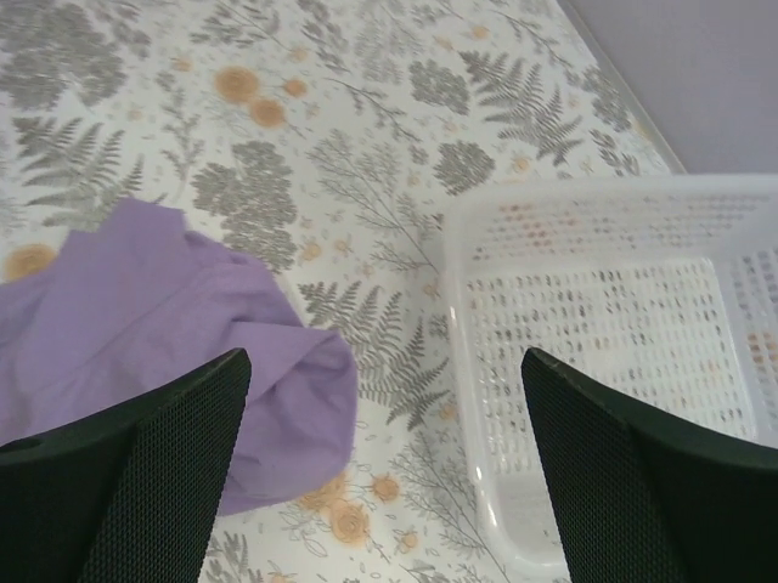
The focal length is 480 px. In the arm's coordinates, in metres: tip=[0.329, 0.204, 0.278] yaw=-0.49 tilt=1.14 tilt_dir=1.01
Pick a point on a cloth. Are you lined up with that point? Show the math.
Cloth: at (141, 298)
Where the gripper would land, going straight down: (338, 399)
Error right in the image ≈ -0.146 m
Error up in the image ≈ 0.066 m
Image right, in the arm's axes = (cos(yaw), sin(yaw)) = (cos(-0.49), sin(-0.49)) = (0.882, -0.471)
Image up, in the arm's axes = (-sin(yaw), cos(yaw)) = (0.471, 0.882)
Move = error right × image right + error up × image up = -0.146 × (0.882, -0.471) + 0.066 × (0.471, 0.882) = (-0.098, 0.127) m
Target = tip + move = (0.329, 0.204) + (-0.098, 0.127) = (0.231, 0.331) m
Length of the move = √((-0.098)² + 0.127²) = 0.160 m
Lined up (within 0.02 m)? 0.160 ≥ 0.02, so no
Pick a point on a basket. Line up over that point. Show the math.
Basket: at (641, 279)
Where the gripper would land, going straight down: (338, 399)
Error right in the image ≈ 0.295 m
Error up in the image ≈ 0.118 m
Image right, in the arm's axes = (cos(yaw), sin(yaw)) = (cos(-0.49), sin(-0.49)) = (0.882, -0.471)
Image up, in the arm's axes = (-sin(yaw), cos(yaw)) = (0.471, 0.882)
Move = error right × image right + error up × image up = 0.295 × (0.882, -0.471) + 0.118 × (0.471, 0.882) = (0.316, -0.035) m
Target = tip + move = (0.329, 0.204) + (0.316, -0.035) = (0.645, 0.169) m
Length of the move = √(0.316² + (-0.035)²) = 0.318 m
Lined up to begin with (within 0.02 m)? 0.318 ≥ 0.02, so no
